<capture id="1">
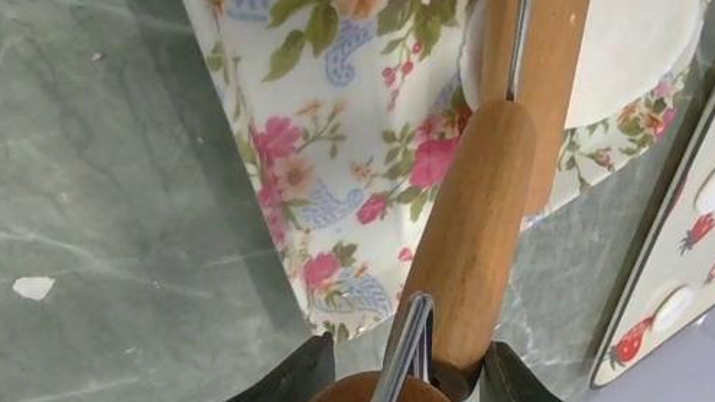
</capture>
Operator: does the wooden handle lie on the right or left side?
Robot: Right.
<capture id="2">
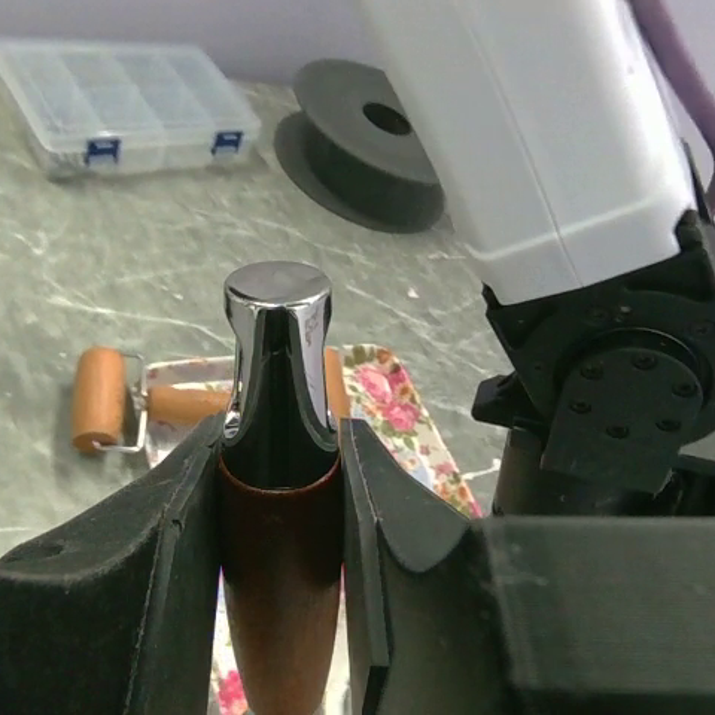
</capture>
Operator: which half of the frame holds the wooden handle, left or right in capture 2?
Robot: Left.
